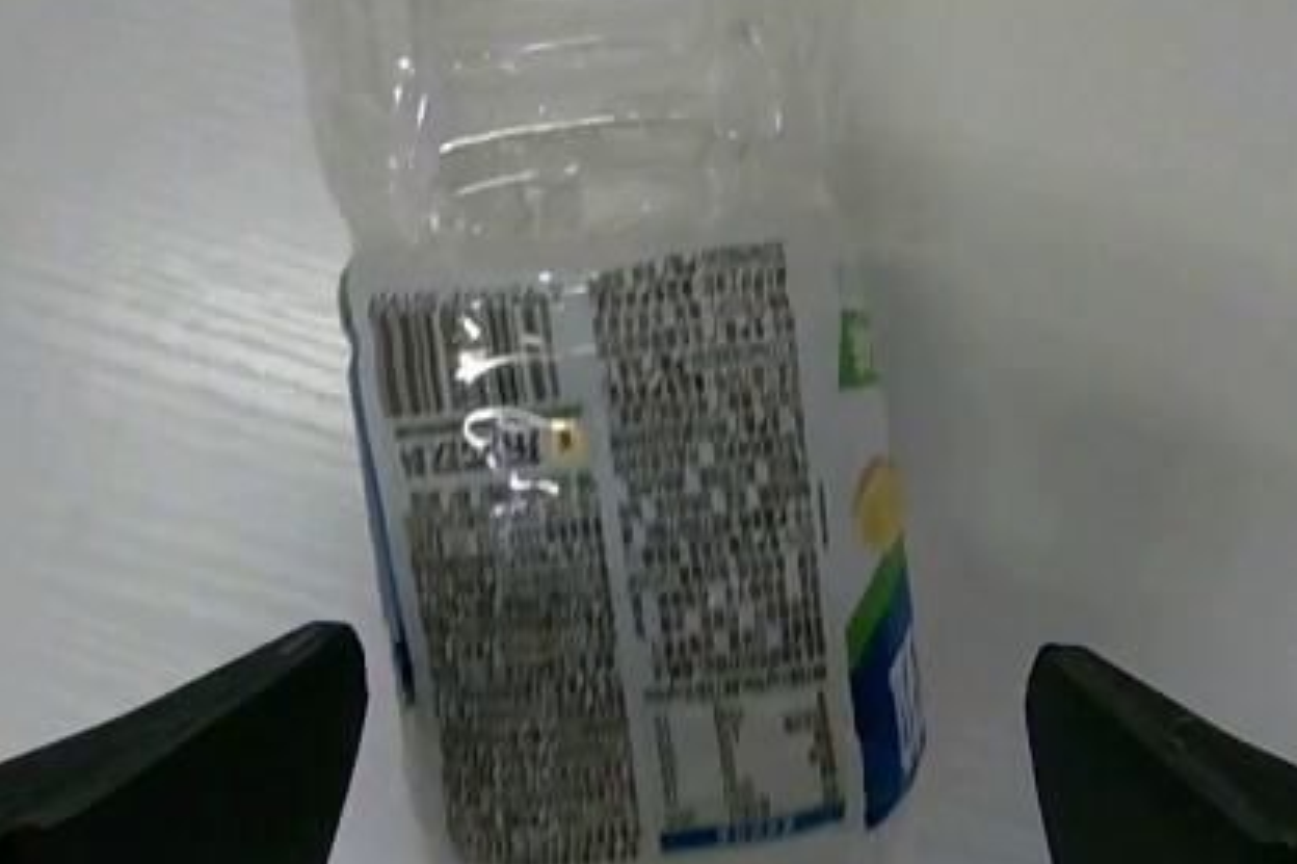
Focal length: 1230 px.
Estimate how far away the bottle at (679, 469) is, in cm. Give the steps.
Physical size ≈ 5.9 cm
Edges: (373, 505), (887, 445)
Size in pixels = √((887 - 373)² + (505 - 445)²) = 517 px
Distance from the camera = focal length × physical size / size in pixels = 1230 × 5.9 / 517 = 14.0 cm
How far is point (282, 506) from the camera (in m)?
0.197
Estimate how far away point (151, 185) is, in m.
0.191
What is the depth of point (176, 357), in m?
0.194
